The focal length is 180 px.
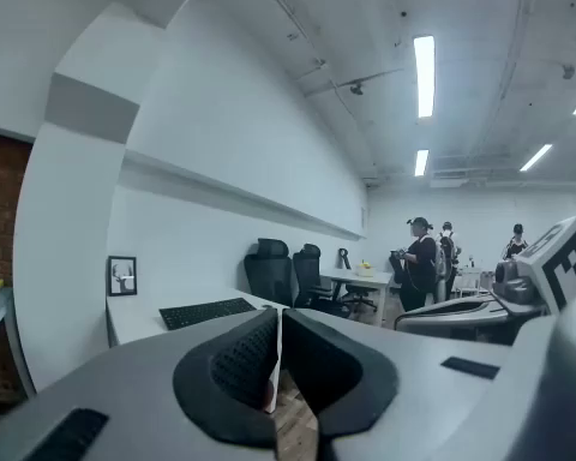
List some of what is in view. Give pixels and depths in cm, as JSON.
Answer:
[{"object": "keyboard", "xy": [207, 311], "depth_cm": 70.8}]

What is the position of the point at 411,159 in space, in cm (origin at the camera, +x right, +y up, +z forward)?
(292.2, 164.4, 365.0)

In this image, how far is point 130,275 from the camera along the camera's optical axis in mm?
750

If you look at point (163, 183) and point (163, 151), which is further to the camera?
point (163, 183)

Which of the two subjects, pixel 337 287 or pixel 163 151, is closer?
pixel 163 151

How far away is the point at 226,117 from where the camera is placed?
1096 millimetres

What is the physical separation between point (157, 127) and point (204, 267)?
91.1 centimetres

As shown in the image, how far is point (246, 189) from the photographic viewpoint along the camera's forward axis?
1.284m

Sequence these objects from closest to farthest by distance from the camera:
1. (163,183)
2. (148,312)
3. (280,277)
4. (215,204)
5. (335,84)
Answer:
1. (148,312)
2. (163,183)
3. (215,204)
4. (280,277)
5. (335,84)

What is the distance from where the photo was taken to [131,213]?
779 millimetres

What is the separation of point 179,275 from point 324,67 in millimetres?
2439

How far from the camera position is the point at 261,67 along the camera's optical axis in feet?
4.496

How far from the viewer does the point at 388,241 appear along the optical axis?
182.24 inches

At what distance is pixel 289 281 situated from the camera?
1.687 m

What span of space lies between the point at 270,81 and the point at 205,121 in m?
1.055

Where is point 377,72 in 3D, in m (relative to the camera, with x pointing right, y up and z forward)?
(1.080, 1.833, 1.577)

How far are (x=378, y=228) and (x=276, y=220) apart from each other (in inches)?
157.64

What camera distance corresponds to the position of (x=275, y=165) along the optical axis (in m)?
1.570
